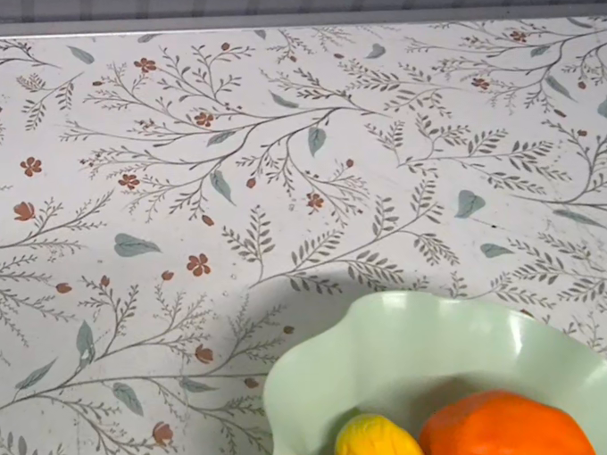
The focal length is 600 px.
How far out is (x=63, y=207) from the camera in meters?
0.399

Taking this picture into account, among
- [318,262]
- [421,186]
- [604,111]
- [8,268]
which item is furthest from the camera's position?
[604,111]

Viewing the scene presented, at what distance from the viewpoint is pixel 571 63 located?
0.661m

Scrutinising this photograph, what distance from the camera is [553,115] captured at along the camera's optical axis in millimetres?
607

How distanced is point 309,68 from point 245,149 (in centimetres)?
11.9

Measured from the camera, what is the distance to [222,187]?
0.452m

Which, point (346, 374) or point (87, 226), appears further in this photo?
point (87, 226)

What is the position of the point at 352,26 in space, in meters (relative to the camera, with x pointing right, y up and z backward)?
(0.041, 0.184, -0.618)

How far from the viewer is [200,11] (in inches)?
23.35

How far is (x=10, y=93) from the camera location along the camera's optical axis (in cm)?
44.2

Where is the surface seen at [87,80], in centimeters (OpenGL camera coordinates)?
(-17.8, 11.5, -47.3)

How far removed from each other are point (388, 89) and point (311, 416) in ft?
1.045

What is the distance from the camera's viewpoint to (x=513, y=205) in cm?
52.8

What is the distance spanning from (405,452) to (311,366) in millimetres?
56

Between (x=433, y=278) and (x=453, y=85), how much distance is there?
20.6cm

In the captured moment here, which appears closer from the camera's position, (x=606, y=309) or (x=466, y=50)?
(x=606, y=309)

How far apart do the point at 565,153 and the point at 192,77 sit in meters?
0.307

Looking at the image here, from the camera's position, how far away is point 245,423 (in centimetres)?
36.0

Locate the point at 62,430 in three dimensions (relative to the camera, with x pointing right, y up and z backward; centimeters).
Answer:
(-13.2, -10.7, -32.0)

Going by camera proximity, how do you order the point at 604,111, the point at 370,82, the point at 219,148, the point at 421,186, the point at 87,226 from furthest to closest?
the point at 604,111 → the point at 370,82 → the point at 421,186 → the point at 219,148 → the point at 87,226

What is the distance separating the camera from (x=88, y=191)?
413 mm

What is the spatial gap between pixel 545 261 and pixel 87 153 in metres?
0.335

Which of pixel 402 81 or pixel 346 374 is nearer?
pixel 346 374
